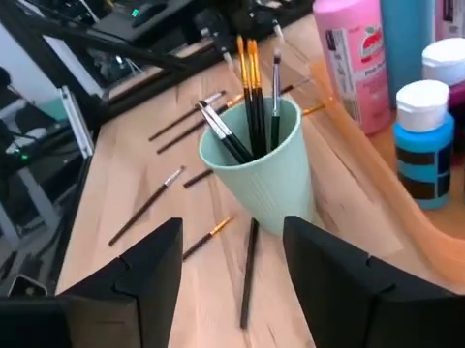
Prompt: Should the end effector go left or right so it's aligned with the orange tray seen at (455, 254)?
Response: right

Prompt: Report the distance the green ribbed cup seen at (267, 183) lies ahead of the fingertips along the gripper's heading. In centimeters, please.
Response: 11.3

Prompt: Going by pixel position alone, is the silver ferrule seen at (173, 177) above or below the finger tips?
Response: above

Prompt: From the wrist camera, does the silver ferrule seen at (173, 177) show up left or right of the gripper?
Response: left

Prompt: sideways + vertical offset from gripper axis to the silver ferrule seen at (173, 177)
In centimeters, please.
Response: left 5.9, down 9.8

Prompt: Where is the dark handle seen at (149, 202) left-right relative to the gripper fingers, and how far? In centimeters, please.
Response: left 8.9

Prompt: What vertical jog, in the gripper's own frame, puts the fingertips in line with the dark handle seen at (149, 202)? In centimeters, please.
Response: down 12.3

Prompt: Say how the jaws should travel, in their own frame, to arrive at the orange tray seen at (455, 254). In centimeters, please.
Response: right 12.5, down 4.5, forward 4.9

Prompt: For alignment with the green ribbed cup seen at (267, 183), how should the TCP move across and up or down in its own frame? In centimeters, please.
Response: right 3.2, down 2.9

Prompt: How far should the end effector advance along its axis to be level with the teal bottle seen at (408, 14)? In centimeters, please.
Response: 18.5

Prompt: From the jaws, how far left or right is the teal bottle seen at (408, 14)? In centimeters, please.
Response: right 15.0

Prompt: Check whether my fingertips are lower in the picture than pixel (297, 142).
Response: yes

